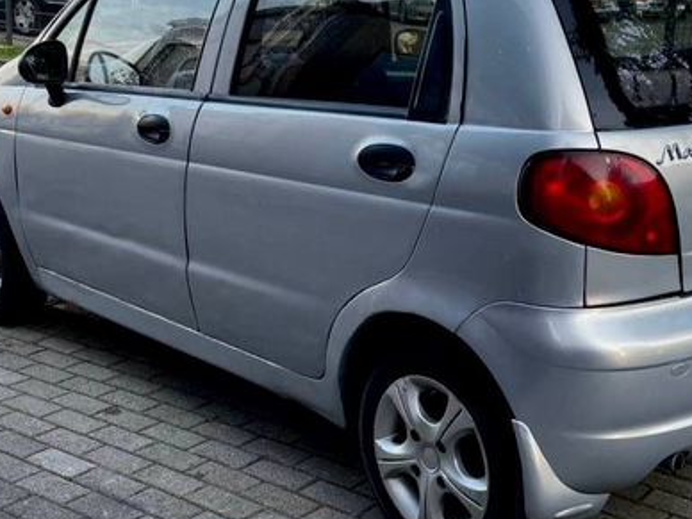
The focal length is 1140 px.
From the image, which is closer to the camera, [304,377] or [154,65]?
[304,377]

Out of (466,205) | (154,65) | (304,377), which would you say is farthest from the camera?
(154,65)

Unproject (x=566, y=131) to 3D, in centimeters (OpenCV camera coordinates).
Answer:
(54, -31, 277)

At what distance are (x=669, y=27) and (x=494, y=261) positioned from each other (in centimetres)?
84

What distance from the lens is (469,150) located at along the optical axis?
2934 mm

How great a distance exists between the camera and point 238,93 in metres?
3.79

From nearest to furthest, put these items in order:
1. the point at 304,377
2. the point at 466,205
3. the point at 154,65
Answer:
the point at 466,205
the point at 304,377
the point at 154,65

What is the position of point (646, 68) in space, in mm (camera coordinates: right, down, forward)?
(788, -501, 2938)

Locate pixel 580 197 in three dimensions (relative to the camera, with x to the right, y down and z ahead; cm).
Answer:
(57, -15, 274)

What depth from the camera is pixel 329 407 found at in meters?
3.54

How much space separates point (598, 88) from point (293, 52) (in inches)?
45.9

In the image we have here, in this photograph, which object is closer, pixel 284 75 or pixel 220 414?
pixel 284 75

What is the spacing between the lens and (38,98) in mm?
4825

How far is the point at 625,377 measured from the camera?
8.95 feet

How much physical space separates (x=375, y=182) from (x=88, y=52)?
1941 mm

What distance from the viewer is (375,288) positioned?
321cm

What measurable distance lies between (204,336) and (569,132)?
1.73 m

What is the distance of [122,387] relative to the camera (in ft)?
15.5

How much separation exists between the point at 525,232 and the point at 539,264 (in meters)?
0.09

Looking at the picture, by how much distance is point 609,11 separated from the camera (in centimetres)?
296

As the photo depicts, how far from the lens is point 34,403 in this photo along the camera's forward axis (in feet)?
14.9

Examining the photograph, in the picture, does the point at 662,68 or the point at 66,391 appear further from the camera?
the point at 66,391

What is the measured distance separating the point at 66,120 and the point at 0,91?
2.28 ft
